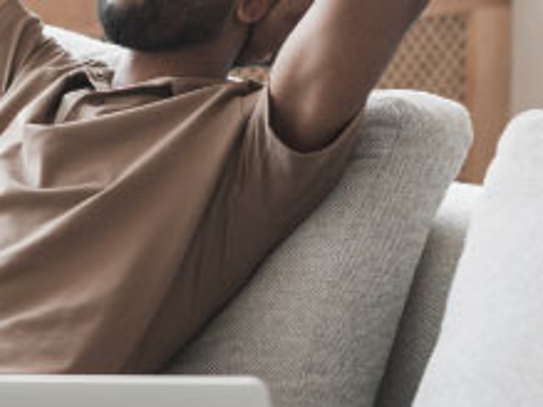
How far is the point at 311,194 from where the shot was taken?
2249 millimetres

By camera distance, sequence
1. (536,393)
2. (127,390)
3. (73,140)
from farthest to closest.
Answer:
(73,140) > (536,393) > (127,390)

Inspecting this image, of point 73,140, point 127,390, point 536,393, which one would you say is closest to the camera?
point 127,390

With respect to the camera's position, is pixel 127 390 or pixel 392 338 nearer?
pixel 127 390

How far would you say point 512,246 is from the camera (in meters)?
2.02

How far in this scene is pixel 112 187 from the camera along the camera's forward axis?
7.45 feet

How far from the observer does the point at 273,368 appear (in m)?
2.20

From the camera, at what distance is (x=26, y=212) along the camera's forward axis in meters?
2.33

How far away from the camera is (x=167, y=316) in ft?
7.31

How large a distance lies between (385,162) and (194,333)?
0.26 metres

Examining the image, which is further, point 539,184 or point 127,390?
point 539,184

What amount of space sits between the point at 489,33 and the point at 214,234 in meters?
2.75

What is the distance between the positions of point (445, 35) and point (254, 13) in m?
2.32

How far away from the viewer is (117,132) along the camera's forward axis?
2.36m

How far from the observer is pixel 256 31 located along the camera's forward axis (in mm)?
2552

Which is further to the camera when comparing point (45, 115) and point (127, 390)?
point (45, 115)

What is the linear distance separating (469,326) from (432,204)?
24cm

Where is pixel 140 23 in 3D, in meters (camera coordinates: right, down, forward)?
(-0.15, -0.20, 2.46)

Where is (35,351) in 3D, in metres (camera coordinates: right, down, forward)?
(-0.23, 0.15, 2.19)

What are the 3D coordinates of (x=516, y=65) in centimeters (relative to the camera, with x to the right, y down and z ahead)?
(54, -30, 497)

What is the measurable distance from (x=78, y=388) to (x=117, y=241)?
2.07 feet

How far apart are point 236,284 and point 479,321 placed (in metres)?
0.34

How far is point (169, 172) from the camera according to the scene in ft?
7.51
